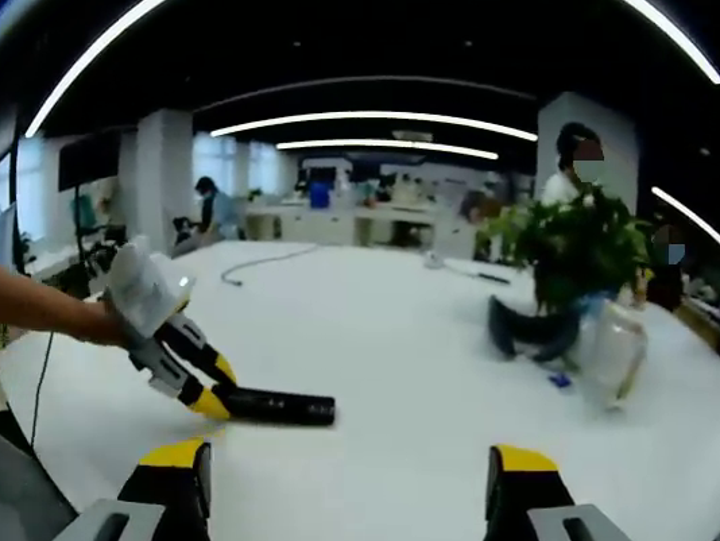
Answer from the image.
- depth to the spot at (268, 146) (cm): 452.8
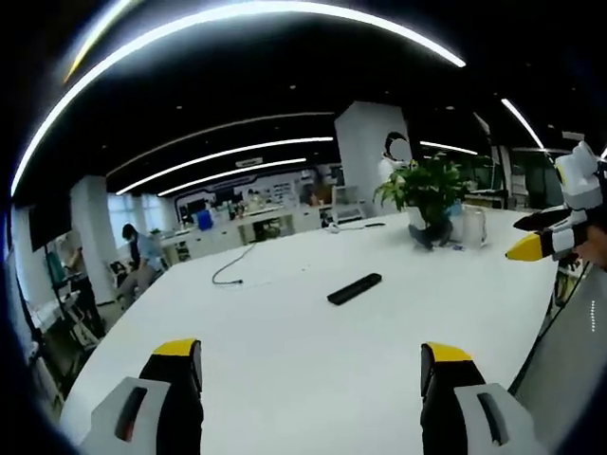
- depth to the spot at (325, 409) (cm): 17.7
